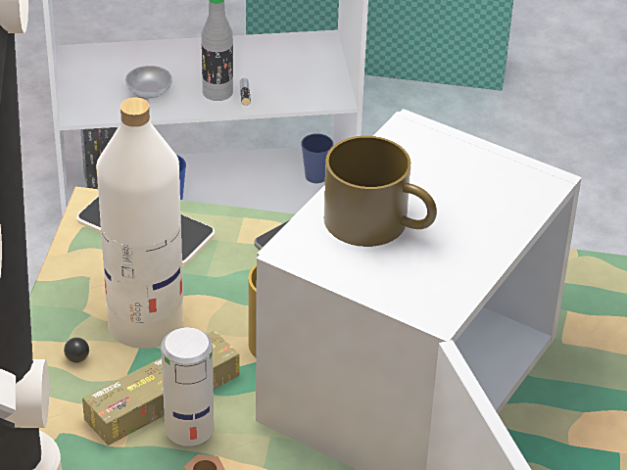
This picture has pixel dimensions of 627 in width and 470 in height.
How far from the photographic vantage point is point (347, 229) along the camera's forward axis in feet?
5.815

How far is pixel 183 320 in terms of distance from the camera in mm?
2030

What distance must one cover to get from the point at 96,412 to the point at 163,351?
121 millimetres

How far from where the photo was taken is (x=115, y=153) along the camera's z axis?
1.847 metres

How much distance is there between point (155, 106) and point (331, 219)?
165.0 cm

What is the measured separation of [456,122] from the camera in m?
3.876

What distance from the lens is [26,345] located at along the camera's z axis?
172.9cm

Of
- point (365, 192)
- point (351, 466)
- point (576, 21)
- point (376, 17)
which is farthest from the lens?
point (576, 21)

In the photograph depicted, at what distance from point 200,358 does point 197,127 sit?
207.0cm

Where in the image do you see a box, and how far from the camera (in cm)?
(146,395), 189.7 cm

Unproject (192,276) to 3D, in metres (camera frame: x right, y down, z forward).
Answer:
(-0.144, 0.050, 2.093)

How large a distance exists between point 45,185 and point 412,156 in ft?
6.245

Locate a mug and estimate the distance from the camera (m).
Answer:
(370, 206), 1.746 m

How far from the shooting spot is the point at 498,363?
1.977 meters

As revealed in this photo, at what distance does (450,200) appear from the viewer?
184.0 centimetres

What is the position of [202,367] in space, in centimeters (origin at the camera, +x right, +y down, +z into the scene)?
(-11.5, 13.7, 181.3)

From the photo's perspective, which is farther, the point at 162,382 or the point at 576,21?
the point at 576,21

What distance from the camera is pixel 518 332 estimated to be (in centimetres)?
201.6

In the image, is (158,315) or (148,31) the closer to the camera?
(158,315)
